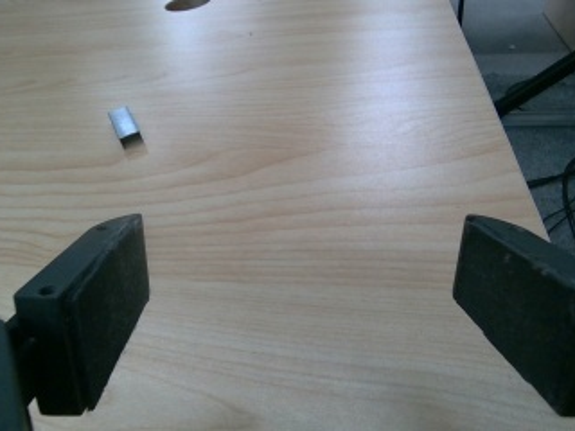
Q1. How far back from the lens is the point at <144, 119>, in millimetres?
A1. 249 millimetres

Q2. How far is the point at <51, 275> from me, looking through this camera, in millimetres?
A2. 67 millimetres

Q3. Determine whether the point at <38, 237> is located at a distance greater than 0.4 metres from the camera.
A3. no

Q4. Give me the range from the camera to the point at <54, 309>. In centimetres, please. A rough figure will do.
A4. 6 centimetres

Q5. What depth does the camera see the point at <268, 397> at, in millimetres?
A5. 123 millimetres

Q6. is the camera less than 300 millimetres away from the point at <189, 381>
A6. yes

